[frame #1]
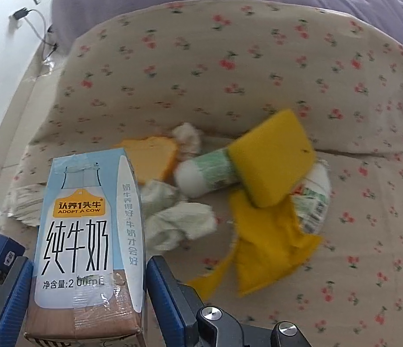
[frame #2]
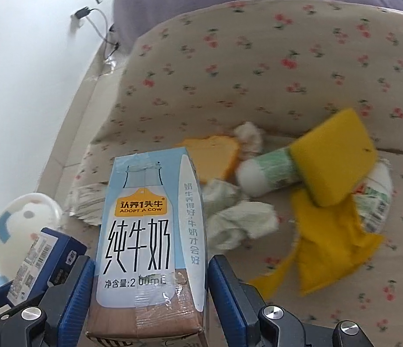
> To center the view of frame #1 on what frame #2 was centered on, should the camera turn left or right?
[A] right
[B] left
B
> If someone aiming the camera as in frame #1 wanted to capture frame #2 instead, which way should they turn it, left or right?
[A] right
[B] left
B
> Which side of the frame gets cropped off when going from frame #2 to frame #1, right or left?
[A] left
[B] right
A
